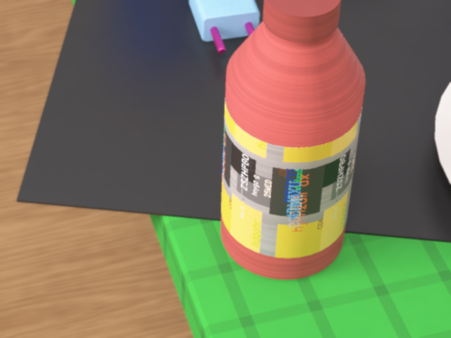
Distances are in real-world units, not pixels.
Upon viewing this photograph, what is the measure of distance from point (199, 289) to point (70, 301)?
1.16 m

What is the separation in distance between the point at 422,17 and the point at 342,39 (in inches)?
8.26

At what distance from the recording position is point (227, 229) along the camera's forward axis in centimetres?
58.7

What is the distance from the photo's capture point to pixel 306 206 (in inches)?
21.78

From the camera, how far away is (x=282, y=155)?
0.53 meters

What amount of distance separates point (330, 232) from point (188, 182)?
0.281ft

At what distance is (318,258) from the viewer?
583 millimetres

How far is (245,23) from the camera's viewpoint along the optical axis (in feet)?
2.29

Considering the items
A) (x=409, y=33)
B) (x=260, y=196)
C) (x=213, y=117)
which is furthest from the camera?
(x=409, y=33)

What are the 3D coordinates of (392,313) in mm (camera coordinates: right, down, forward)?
(74, 64, 576)

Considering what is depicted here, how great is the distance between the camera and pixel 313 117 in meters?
0.52

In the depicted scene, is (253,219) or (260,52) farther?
(253,219)

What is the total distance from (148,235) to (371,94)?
3.763 feet

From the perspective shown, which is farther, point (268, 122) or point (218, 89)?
point (218, 89)

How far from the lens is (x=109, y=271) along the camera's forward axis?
5.752 feet

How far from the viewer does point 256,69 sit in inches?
20.42

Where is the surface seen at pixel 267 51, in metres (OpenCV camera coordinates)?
(0.017, -0.047, 0.515)
